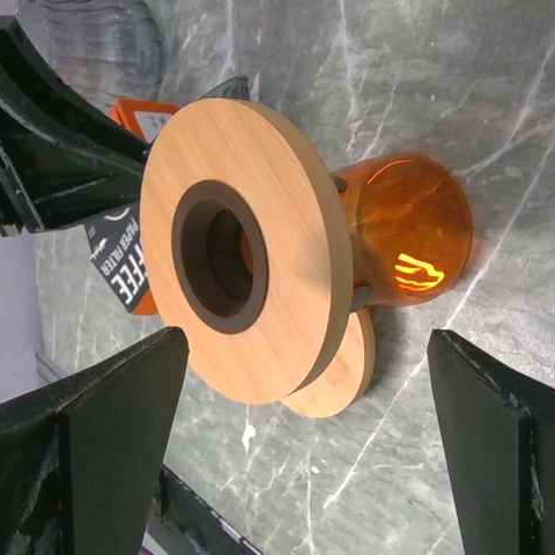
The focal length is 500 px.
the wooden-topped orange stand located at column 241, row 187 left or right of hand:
left
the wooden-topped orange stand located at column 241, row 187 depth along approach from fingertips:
2.3 inches
